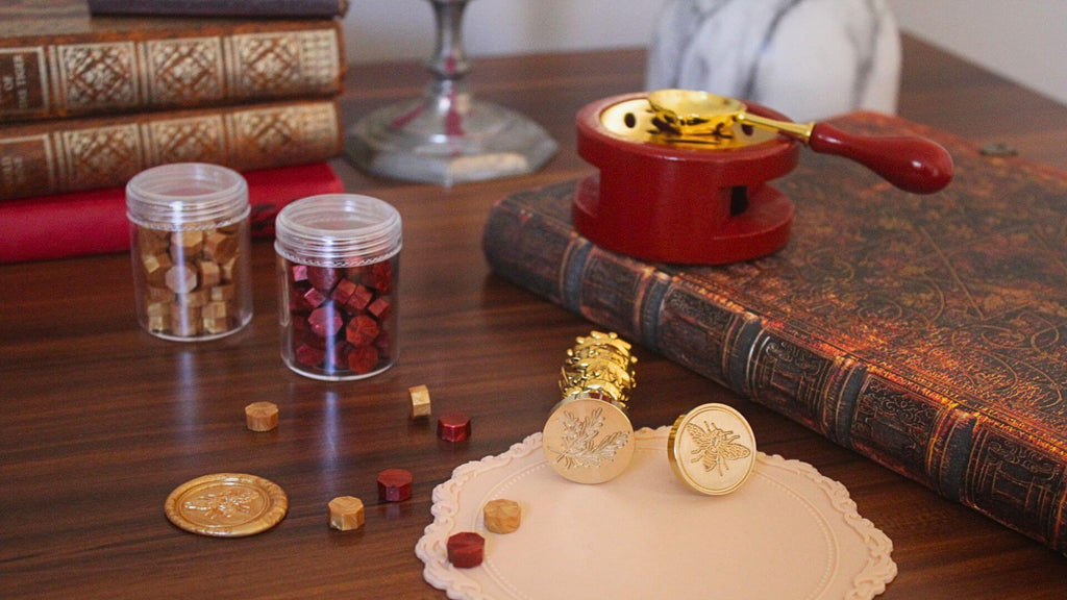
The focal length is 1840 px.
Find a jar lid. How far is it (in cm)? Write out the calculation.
Location: (339, 230)
Opposite edges: (275, 231), (400, 229)
Size in pixels = sqrt((400 - 275)^2 + (231 - 229)^2) = 125 px
Actual size: about 3.8 cm
Depth = focal length * actual size / size in pixels = 1840 * 3.8 / 125 = 55.9 cm
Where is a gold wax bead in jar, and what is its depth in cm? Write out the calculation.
Location: (190, 251)
Opposite edges: (183, 164), (196, 339)
Size in pixels = sqrt((196 - 183)^2 + (339 - 164)^2) = 175 px
Actual size: about 5.5 cm
Depth = focal length * actual size / size in pixels = 1840 * 5.5 / 175 = 57.8 cm
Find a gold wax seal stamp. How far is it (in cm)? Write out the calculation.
Location: (592, 411)
Opposite edges: (581, 482), (604, 333)
Size in pixels = sqrt((604 - 581)^2 + (482 - 333)^2) = 151 px
Actual size: about 4.2 cm
Depth = focal length * actual size / size in pixels = 1840 * 4.2 / 151 = 51.2 cm
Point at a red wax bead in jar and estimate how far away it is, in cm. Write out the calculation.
Location: (339, 284)
Opposite edges: (339, 195), (339, 378)
Size in pixels = 378 - 195 = 183 px
Actual size: about 5.6 cm
Depth = focal length * actual size / size in pixels = 1840 * 5.6 / 183 = 56.3 cm
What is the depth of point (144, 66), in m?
0.630
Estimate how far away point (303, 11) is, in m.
0.653
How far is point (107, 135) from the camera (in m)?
0.632
